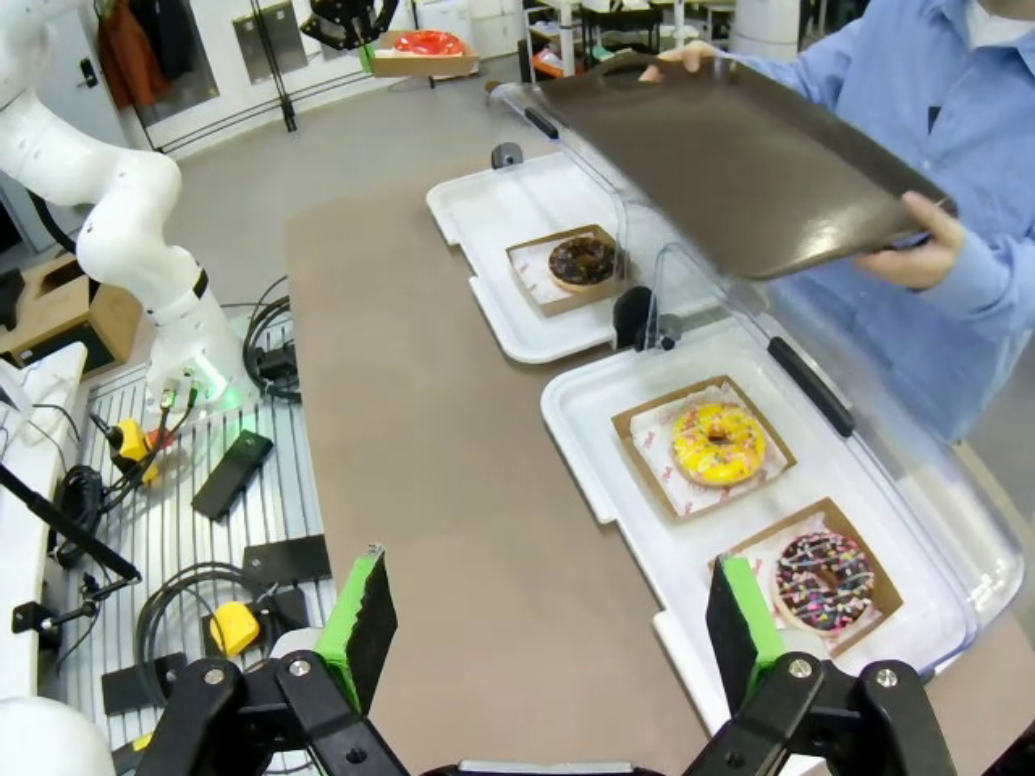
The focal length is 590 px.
> Sweeping a ruler's edge top-to-bottom across the picture, which object does it meet first, the yellow donut at [717, 437] or the dark sprinkled donut at [584, 259]?
a: the yellow donut
b: the dark sprinkled donut
b
> Treating the picture as a map oriented with north at the top, which is further south: the dark sprinkled donut at [584, 259] or the yellow donut at [717, 437]?
a: the yellow donut
b: the dark sprinkled donut
a
